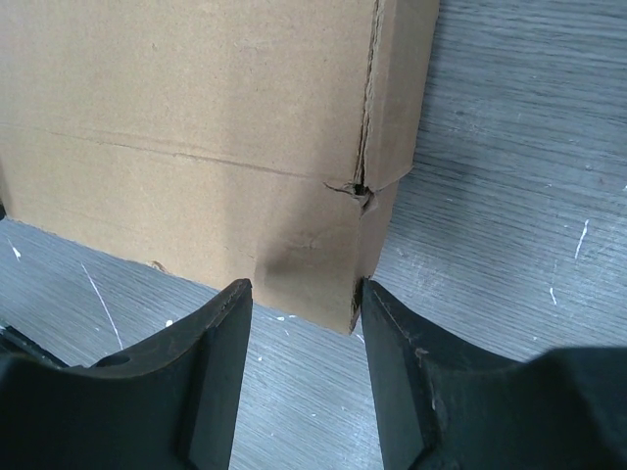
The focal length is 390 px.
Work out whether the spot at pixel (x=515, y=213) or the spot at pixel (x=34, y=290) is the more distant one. spot at pixel (x=34, y=290)
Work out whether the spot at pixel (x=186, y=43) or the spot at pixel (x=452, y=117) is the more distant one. spot at pixel (x=452, y=117)
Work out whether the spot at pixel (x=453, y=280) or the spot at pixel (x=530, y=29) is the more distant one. spot at pixel (x=453, y=280)
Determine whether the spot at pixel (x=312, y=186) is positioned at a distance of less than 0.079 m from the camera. No
